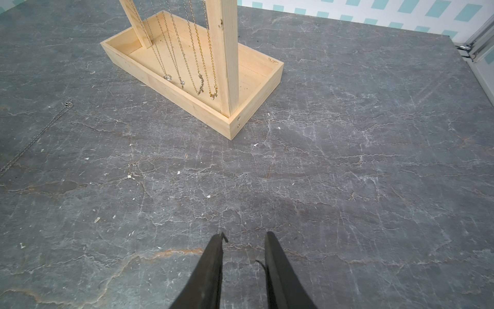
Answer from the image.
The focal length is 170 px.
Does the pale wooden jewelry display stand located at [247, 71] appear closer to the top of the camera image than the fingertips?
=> yes
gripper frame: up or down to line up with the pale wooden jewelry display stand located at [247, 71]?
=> up
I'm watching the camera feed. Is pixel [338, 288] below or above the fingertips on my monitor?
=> below
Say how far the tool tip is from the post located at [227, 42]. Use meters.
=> 0.166
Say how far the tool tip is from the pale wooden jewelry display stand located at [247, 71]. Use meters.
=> 0.311
